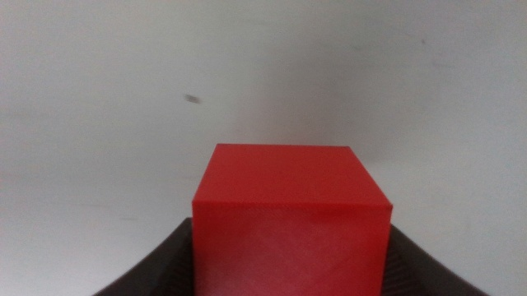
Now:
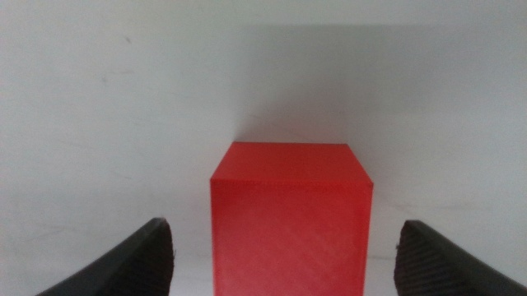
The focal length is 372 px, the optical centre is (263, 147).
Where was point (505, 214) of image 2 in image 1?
[114, 130]
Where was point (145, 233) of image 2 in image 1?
on the gripper
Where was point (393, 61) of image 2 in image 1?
out of view
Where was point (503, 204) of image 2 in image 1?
[109, 120]
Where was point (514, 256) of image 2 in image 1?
[136, 172]
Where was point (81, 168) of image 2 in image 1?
out of view
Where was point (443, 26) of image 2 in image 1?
out of view
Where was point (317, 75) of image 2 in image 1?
out of view
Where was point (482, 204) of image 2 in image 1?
[89, 120]
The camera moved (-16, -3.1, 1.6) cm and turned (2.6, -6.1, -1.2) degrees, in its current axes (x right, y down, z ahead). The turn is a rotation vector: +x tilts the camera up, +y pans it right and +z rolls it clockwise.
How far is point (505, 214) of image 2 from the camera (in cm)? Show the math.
In image 1: (114, 130)
Lens distortion: small
Without the rotation = (114, 130) rotated by (-2.6, 6.1, 1.2) degrees = (159, 145)
Parallax in x = 159 - 505 = -346 px
Pixels from centre = 159 - 263 = -104 px
Depth = (focal length * move right - pixels from centre * move ahead) / parallax = (372 * (-16) - (-104) * 1.6) / (-346) = (-5952 - (-166.4)) / (-346) = -5785.6 / (-346) = 16.7 cm
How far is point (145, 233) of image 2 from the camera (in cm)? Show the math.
In image 1: it moves with the camera, so can't triangulate
Estimated depth ~ 10.3 cm
